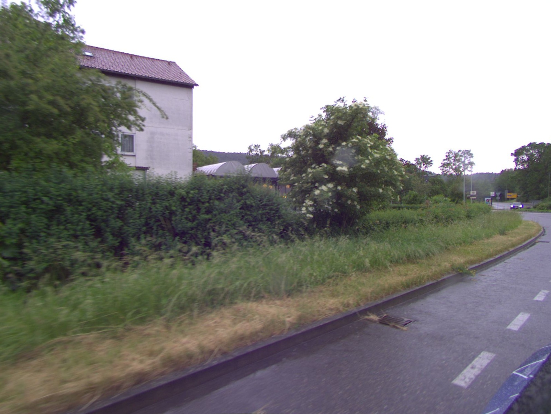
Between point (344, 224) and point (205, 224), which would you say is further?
point (344, 224)

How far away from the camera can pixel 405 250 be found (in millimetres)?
8173

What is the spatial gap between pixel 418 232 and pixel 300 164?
4.85 metres

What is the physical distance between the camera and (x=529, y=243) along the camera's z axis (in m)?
13.8

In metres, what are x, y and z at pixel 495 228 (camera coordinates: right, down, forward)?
(9.79, 0.90, 16.10)

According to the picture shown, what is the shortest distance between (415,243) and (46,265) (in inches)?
335

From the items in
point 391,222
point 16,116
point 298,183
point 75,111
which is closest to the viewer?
point 16,116

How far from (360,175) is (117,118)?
6723mm

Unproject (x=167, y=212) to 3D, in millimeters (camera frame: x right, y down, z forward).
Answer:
(-2271, 114, 7014)

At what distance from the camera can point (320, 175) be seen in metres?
9.42

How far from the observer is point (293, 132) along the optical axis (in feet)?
35.1

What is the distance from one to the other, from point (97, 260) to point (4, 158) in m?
2.27

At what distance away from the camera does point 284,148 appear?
1099cm

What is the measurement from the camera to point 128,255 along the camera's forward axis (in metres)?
6.36

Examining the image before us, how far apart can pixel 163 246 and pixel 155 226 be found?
42 cm

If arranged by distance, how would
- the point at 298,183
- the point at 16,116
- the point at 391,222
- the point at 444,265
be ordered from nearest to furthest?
the point at 16,116
the point at 444,265
the point at 298,183
the point at 391,222

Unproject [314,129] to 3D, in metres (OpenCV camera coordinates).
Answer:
(1.06, -2.04, 9.47)

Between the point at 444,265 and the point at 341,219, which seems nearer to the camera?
the point at 444,265

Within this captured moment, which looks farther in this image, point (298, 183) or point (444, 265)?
point (298, 183)

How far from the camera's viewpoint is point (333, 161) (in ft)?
31.6

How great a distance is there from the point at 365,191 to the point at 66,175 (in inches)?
293

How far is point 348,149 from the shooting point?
9.40 meters

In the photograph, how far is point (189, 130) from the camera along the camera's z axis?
73.9ft
